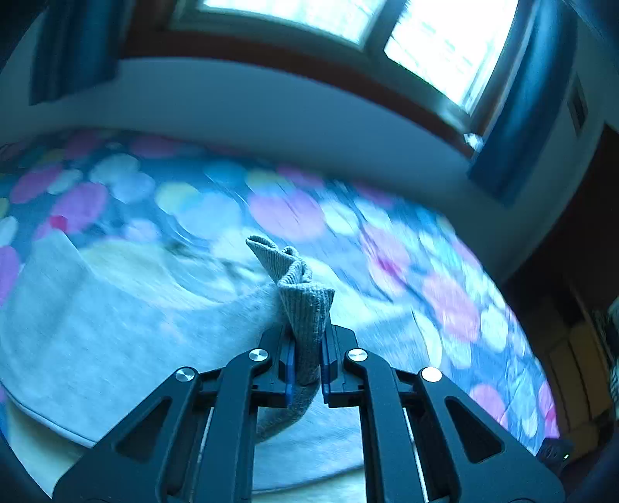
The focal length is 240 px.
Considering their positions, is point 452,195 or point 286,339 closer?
point 286,339

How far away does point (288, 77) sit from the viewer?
17.56 inches

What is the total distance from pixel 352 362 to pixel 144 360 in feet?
0.711

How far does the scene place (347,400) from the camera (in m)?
0.064

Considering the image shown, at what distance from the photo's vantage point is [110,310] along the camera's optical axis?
0.191 meters

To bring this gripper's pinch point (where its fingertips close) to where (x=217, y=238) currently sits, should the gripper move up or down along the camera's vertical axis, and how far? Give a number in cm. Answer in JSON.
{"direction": "up", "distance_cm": 5.3}

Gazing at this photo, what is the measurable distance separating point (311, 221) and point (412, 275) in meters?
0.220

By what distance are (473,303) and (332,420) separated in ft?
1.392

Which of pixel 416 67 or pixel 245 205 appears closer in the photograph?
pixel 245 205

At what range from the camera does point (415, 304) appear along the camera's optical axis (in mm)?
371

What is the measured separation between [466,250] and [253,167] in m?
0.655

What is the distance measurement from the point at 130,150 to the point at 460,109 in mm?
1063

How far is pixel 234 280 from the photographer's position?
0.291 meters

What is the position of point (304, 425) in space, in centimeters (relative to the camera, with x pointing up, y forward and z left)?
(-17.0, 18.6, 0.4)

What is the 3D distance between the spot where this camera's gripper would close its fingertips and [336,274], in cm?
23.4

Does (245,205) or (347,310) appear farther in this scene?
(245,205)

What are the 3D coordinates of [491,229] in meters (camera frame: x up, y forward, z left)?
(0.113, 0.995, -0.980)

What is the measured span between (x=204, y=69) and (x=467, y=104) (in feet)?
3.151

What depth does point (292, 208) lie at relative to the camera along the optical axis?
1.467ft

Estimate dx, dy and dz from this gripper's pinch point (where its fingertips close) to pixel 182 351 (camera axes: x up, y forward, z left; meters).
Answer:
(-0.067, 0.072, 0.127)

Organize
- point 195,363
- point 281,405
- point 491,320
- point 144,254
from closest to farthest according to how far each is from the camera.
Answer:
1. point 281,405
2. point 195,363
3. point 144,254
4. point 491,320

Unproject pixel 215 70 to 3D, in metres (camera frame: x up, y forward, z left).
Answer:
(0.412, 0.398, 0.213)

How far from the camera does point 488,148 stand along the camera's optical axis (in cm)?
58.0

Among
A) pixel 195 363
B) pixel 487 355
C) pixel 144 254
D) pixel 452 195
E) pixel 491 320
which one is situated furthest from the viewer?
pixel 452 195

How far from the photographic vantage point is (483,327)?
0.387m

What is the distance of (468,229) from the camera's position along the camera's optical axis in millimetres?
945

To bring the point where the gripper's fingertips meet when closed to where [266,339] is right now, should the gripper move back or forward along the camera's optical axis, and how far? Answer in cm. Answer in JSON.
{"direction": "back", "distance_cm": 4.2}
